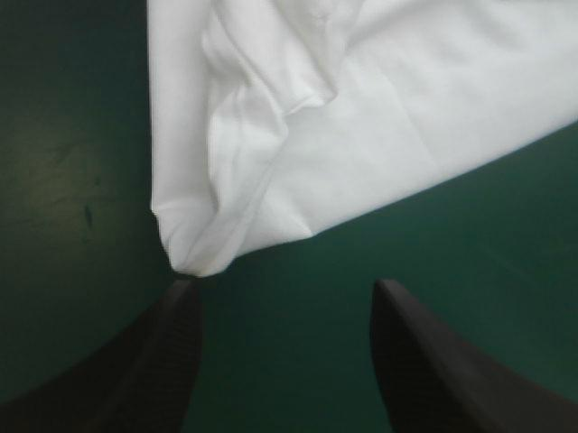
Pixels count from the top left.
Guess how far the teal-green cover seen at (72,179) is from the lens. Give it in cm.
19.1 cm.
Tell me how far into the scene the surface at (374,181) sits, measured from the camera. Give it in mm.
Close to 201 mm.
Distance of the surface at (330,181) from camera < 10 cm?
nope
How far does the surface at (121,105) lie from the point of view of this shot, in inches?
Roughly 7.3 in.
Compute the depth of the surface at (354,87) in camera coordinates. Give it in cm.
That's 19.0 cm.
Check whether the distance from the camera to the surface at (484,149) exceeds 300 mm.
nope
